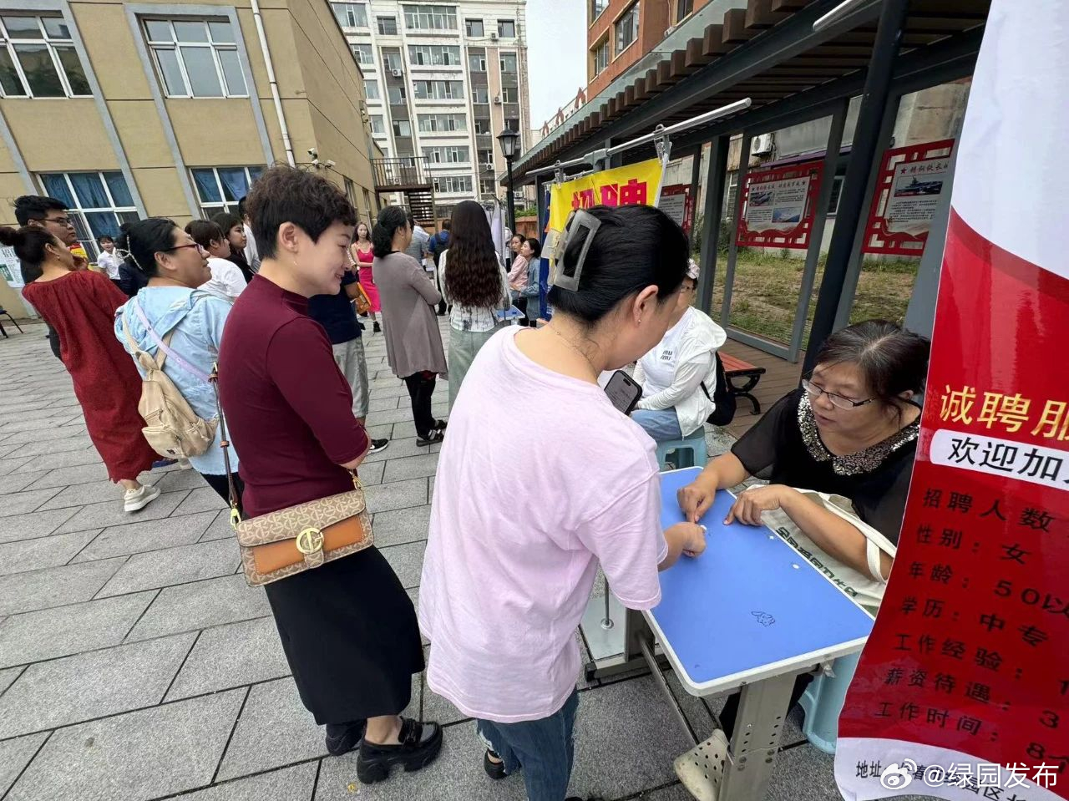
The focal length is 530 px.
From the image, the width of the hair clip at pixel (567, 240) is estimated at 4.7 centimeters.
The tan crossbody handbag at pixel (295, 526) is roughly 25.6 centimeters across.
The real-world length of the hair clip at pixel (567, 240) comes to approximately 11.4 centimeters.
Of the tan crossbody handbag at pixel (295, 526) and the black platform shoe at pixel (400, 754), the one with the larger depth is the black platform shoe.
